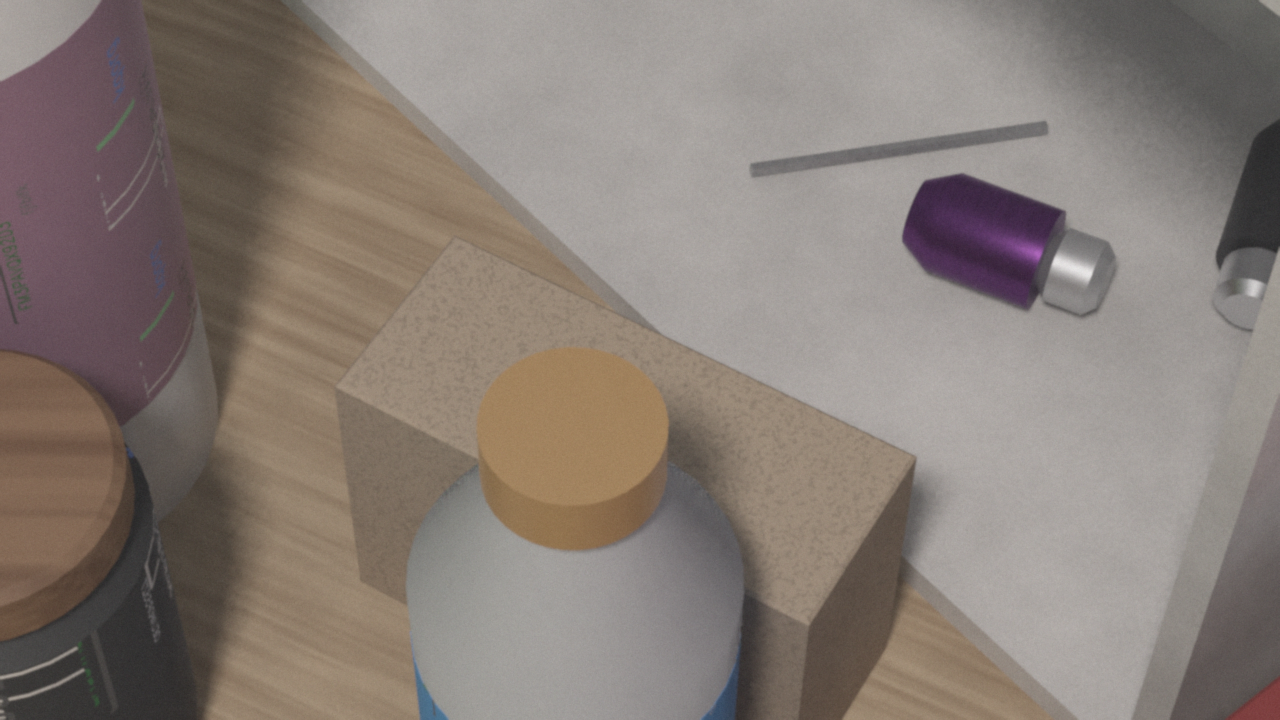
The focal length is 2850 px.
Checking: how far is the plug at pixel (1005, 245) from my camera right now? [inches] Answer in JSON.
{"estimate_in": 24.4}
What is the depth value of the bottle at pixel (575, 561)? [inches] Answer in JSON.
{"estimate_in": 17.8}
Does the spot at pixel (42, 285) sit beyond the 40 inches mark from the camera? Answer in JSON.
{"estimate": false}
